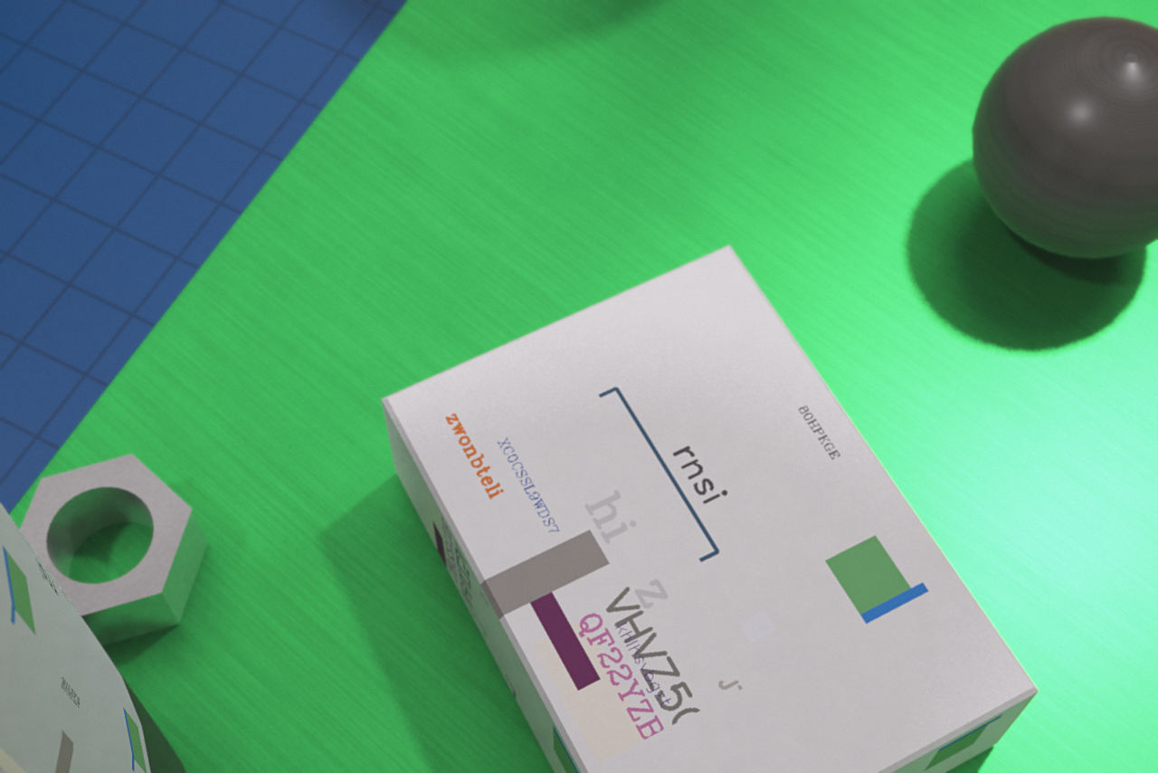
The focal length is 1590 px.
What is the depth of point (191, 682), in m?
0.256
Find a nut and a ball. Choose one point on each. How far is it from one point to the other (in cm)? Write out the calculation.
Nut: at (99, 507), depth: about 26.3 cm
Ball: at (1074, 138), depth: about 26.7 cm
Offset across the image: about 17.4 cm
Depth offset = 26.7 - 26.3 = 0.4 cm
Distance = sqrt(offset across the image^2 + depth offset^2) = sqrt(17.4^2 + 0.4^2) = 17.4 cm
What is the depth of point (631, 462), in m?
0.246
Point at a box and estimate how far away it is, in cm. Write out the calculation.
Pixel: (697, 548)
Opposite edges: (501, 671), (884, 469)
Apparent span = sqrt((884 - 501)^2 + (671 - 469)^2) = 433 px
True span: about 6.7 cm
Distance from the camera = focal length * true span / apparent span = 1590 * 6.7 / 433 = 24.6 cm
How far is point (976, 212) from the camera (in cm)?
30.4
